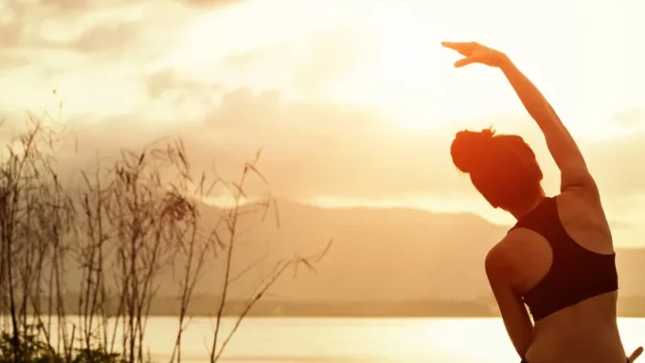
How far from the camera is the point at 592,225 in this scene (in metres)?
3.20

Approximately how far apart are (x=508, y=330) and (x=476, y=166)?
1.94 feet

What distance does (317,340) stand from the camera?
49581 mm

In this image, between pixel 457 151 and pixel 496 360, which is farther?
pixel 496 360

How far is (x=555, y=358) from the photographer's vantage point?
10.5ft

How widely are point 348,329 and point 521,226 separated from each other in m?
77.4

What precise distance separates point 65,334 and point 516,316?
13.5ft

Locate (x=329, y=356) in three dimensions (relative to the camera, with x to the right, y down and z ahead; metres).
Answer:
(0.22, 5.87, 31.81)

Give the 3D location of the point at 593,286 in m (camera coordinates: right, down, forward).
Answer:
(0.92, 0.36, 3.19)

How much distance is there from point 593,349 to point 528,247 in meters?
0.41

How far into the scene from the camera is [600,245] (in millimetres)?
3212

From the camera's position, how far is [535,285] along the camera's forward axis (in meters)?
3.22

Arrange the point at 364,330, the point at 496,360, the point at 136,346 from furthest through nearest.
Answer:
the point at 364,330
the point at 496,360
the point at 136,346

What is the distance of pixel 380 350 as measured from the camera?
38.7 m

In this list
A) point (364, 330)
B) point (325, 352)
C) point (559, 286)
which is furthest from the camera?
point (364, 330)

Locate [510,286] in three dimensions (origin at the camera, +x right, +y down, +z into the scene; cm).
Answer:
(64, 36, 324)

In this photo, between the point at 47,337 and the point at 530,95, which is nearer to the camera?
the point at 530,95

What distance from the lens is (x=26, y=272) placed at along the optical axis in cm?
665

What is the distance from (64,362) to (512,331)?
13.1 feet

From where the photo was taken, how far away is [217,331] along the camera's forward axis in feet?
20.4

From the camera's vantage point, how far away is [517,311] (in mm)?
3274

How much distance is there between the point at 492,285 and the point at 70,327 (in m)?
4.11

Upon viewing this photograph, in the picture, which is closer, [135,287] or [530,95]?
[530,95]
